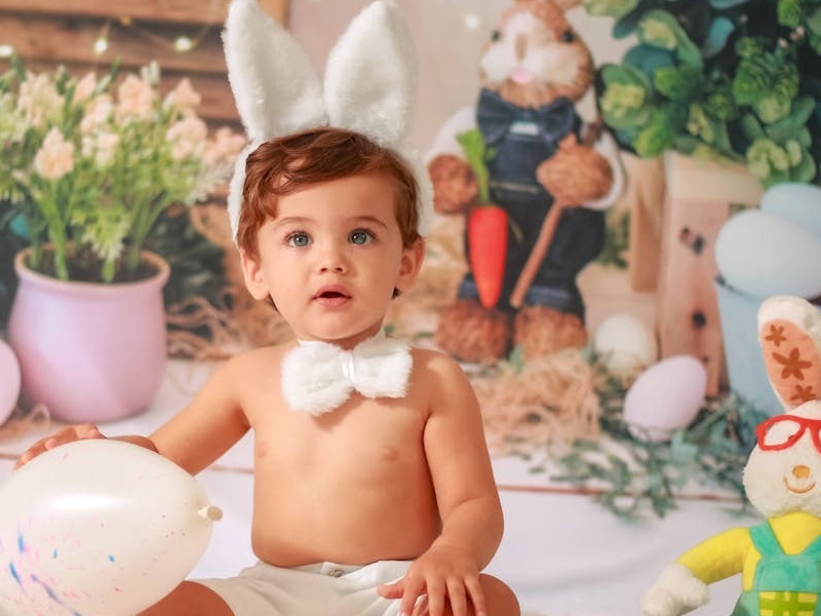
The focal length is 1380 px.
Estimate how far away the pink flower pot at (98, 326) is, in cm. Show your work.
Edges: (142, 253), (141, 413)
Physical size ≈ 28.4 cm
Size in the image = √((142 - 141)² + (413 - 253)²) = 160 px
Depth = focal length × physical size / size in the image = 1380 × 28.4 / 160 = 244.9 cm
